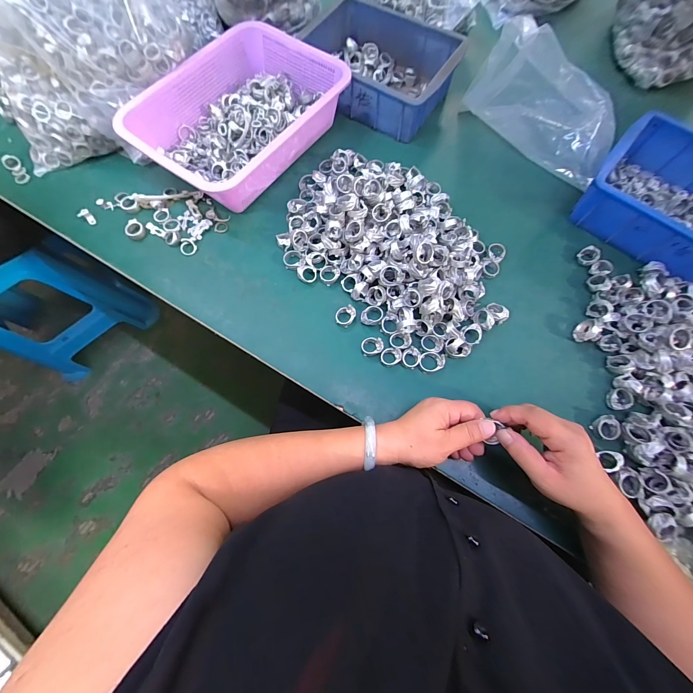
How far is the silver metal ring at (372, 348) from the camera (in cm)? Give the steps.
Opposite edges: (361, 346), (384, 346)
Physical size: about 3.1 cm
Size in the image = 384 - 361 = 23 px
Focal length: about 300 px
Depth = focal length * physical size / size in the image = 300 * 3.1 / 23 = 40.4 cm
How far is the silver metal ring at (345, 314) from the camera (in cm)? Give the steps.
Opposite edges: (347, 304), (347, 326)
Physical size: about 3.0 cm
Size in the image = 326 - 304 = 22 px
Depth = focal length * physical size / size in the image = 300 * 3.0 / 22 = 40.9 cm
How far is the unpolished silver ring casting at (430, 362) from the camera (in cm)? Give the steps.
Opposite edges: (419, 362), (445, 362)
Physical size: about 3.4 cm
Size in the image = 445 - 419 = 26 px
Depth = focal length * physical size / size in the image = 300 * 3.4 / 26 = 39.2 cm
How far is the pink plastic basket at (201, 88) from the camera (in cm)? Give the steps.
Opposite edges: (169, 171), (303, 42)
Physical size: about 28.8 cm
Size in the image = sqrt((303 - 169)^2 + (171 - 42)^2) = 186 px
Depth = focal length * physical size / size in the image = 300 * 28.8 / 186 = 46.5 cm
